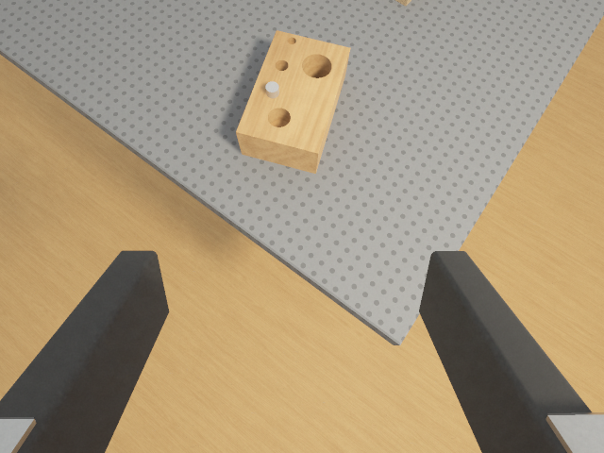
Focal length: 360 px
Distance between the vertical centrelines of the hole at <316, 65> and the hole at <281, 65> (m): 0.040 metres
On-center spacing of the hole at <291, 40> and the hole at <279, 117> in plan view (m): 0.106 metres
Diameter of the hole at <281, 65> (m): 0.015 metres
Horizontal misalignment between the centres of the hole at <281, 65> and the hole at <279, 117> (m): 0.070 metres
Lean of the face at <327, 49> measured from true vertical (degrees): 90 degrees
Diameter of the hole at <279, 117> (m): 0.025 metres
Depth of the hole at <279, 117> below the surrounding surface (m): 0.021 metres
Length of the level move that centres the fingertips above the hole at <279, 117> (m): 0.219 metres
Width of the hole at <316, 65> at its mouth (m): 0.034 metres
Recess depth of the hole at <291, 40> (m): 0.006 metres
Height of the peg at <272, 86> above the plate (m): 0.010 metres
